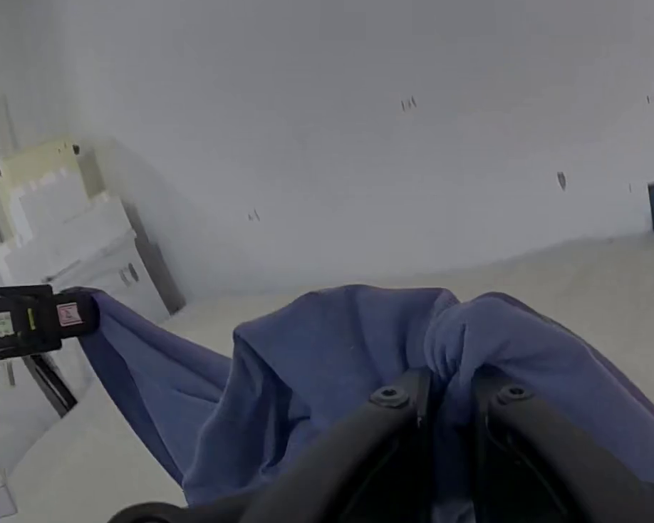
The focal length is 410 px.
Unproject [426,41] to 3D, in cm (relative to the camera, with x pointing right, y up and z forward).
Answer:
(21.9, 53.6, 86.7)

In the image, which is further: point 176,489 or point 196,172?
point 196,172

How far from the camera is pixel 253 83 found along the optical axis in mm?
1159

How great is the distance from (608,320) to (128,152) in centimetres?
177.3

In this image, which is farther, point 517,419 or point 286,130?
point 286,130

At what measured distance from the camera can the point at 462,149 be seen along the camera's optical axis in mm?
954

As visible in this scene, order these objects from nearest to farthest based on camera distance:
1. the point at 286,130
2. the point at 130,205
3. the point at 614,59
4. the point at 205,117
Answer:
the point at 614,59 < the point at 286,130 < the point at 205,117 < the point at 130,205

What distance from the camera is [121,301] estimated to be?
1520 mm

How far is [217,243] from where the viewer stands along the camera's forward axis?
154.5 cm

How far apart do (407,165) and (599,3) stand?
0.647 m

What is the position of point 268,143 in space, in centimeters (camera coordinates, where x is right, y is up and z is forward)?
(-19.1, 35.3, 122.6)

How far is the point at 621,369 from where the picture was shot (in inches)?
19.71

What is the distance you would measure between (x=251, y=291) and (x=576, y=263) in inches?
44.99

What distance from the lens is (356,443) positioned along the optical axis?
0.252 feet

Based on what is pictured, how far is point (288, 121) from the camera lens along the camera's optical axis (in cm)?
115.7

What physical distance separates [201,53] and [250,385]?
1.318m

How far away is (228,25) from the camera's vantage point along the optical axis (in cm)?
110.9

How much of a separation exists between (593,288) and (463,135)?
494 mm

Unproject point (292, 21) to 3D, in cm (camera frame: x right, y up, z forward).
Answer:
(-13.4, 65.1, 100.6)

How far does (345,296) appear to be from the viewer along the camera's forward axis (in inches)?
5.80

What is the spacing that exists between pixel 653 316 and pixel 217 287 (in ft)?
4.947

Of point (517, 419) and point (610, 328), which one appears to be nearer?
point (517, 419)

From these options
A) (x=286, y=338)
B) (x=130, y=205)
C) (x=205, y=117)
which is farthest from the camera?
(x=130, y=205)
